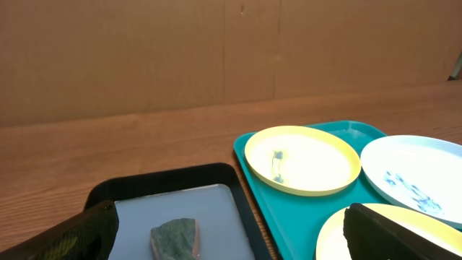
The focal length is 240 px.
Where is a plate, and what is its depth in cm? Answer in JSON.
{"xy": [302, 159], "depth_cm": 40.5}
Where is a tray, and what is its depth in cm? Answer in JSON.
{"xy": [296, 214], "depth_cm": 30.7}
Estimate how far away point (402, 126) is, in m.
0.522
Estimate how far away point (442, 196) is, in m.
0.325
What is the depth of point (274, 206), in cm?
31.8
